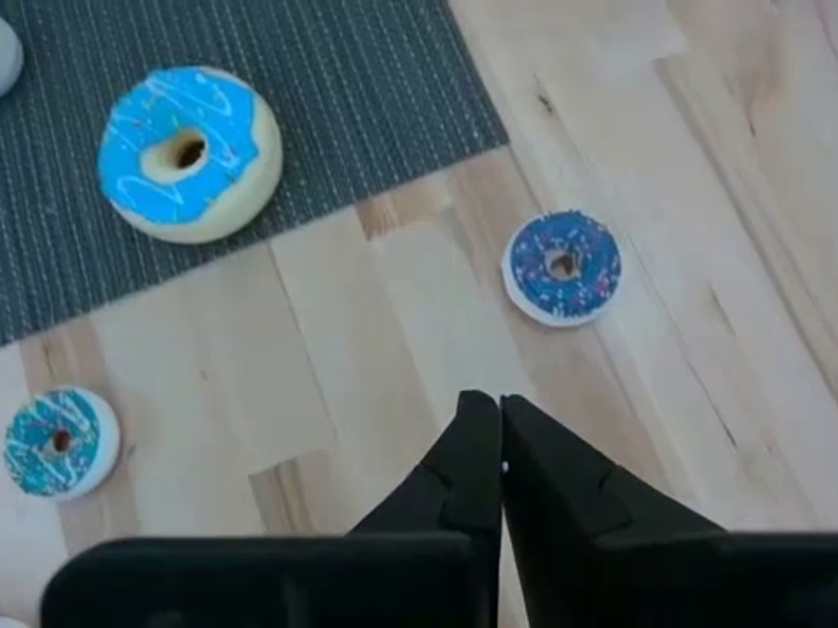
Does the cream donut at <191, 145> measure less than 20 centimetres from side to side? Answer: Yes.
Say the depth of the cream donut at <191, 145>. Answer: About 263 millimetres.
